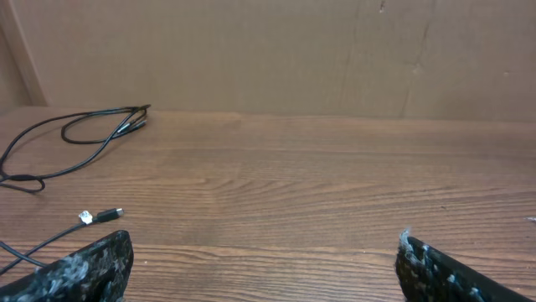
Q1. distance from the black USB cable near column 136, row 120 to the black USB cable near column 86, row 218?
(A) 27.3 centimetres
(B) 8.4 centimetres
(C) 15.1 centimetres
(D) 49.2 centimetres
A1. A

